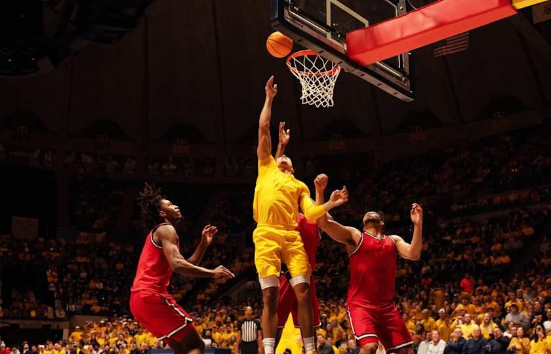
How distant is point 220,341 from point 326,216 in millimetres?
10494

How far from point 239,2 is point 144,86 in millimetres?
5636

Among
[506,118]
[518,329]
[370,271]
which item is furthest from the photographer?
[506,118]

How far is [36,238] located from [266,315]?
73.5ft

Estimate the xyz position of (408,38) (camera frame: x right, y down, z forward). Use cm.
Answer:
(161, -168, 837)

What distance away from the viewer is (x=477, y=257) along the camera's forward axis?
19719 millimetres

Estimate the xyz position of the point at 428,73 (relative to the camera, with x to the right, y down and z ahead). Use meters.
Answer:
(5.85, -3.96, 26.56)

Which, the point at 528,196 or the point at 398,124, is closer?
the point at 528,196

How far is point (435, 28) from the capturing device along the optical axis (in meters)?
8.12

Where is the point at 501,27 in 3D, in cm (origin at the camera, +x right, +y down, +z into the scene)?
(806, -534, 2470)

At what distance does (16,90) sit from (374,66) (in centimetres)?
2279

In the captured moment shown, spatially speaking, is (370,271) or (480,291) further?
(480,291)

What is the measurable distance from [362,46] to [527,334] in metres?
7.45

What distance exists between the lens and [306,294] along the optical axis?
22.3ft

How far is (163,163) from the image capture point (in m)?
30.0

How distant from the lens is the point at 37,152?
28.7m

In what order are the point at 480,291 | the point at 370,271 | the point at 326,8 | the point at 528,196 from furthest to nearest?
the point at 528,196 > the point at 480,291 > the point at 326,8 > the point at 370,271

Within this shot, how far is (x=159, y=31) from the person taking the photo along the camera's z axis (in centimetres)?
2694

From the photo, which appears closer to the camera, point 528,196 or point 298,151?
point 528,196

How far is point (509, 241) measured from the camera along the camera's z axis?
20.0 metres

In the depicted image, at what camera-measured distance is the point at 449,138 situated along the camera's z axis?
27484 millimetres

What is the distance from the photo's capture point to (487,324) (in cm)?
1341

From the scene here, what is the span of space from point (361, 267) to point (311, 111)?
22301 millimetres
